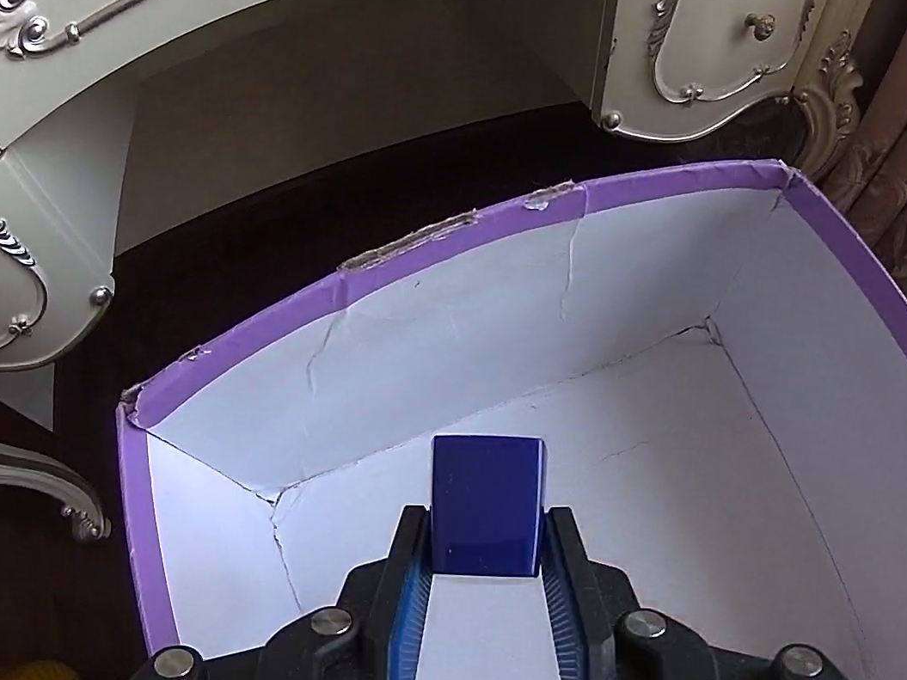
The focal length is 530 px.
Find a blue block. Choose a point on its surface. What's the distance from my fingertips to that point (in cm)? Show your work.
Where the fingertips would meet: at (482, 520), depth ≈ 13.1 cm
Blue block: at (485, 505), depth ≈ 10.0 cm
Forward = object depth − fingertip depth = 10.0 − 13.1 = -3.1 cm
Right of the fingertips ≈ 0.1 cm
Down from the fingertips ≈ -1.1 cm
Distance = √(forward² + right² + down²) = √((-3.1)² + 0.1² + (-1.1)²) = 3.3 cm
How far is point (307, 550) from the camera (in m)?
0.216
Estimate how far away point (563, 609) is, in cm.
8.6
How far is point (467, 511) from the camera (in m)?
0.100
